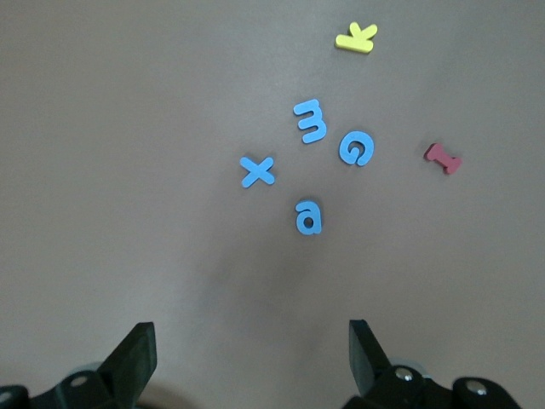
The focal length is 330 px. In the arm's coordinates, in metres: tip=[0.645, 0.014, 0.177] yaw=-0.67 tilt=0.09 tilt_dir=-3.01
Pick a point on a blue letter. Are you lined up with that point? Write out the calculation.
Blue letter: at (309, 210)
Where the gripper would land: (272, 234)
Gap right in the picture: about 0.036 m
Gap up in the picture: about 0.025 m
Picture right, in the arm's axes = (cos(yaw), sin(yaw)) = (cos(-0.67), sin(-0.67)) = (0.784, -0.621)
Picture up, in the arm's axes = (-sin(yaw), cos(yaw)) = (0.621, 0.784)
Move = gap right * picture right + gap up * picture up = 0.036 * (0.784, -0.621) + 0.025 * (0.621, 0.784) = (0.044, -0.003) m
New position = tip + move = (0.645, 0.014) + (0.044, -0.003) = (0.689, 0.011) m
Distance to move = sqrt(0.044^2 + (-0.003)^2) = 0.044 m
Lined up (within 0.02 m)? 0.044 >= 0.02, so no
